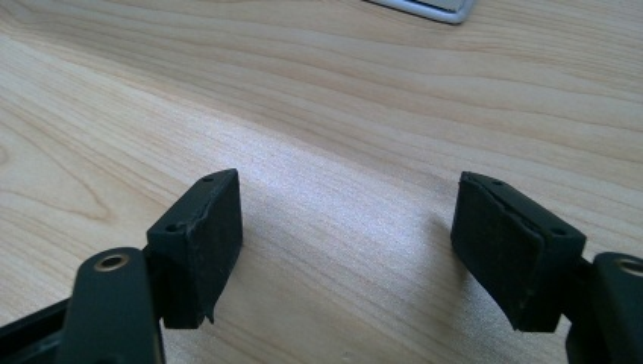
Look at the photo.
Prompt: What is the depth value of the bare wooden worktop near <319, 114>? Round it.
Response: About 5 inches from the camera.

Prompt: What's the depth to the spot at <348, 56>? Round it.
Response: Approximately 6 inches.

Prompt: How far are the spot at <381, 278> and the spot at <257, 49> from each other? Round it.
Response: Around 4 inches.

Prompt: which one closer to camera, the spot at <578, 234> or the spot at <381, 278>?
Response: The spot at <578, 234>, by the look of it.

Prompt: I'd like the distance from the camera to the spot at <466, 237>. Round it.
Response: Approximately 3 inches.

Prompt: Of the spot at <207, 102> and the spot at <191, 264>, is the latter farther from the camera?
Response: No.

